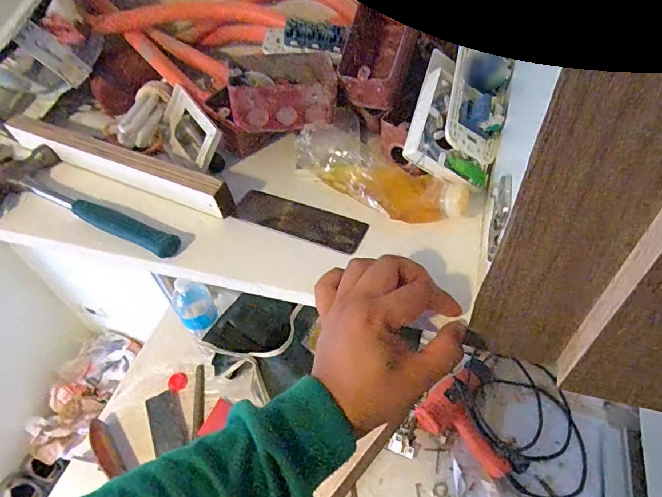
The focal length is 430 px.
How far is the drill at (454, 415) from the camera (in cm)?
86.4
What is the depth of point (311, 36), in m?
0.451
